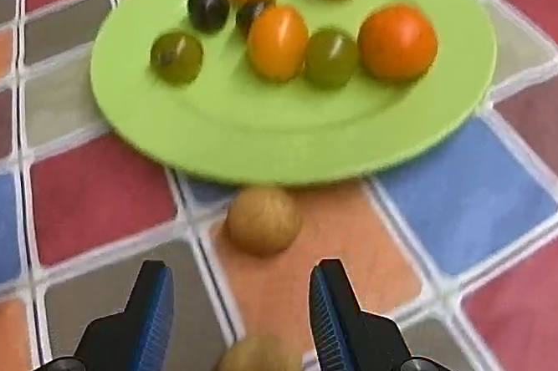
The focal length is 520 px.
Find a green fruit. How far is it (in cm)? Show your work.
Pixel: (333, 55)
Opposite edges: (331, 28), (331, 88)
Size in the image = 88 - 28 = 60 px
Actual size ≈ 2.9 cm
Distance = focal length × actual size / size in the image = 520 × 2.9 / 60 = 25.1 cm
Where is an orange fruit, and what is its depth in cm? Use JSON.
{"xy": [398, 40], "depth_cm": 23.2}
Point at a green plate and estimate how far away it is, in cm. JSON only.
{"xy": [231, 127], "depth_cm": 24.0}
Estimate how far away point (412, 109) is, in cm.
22.6
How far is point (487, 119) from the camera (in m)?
0.234
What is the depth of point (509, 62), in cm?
26.0
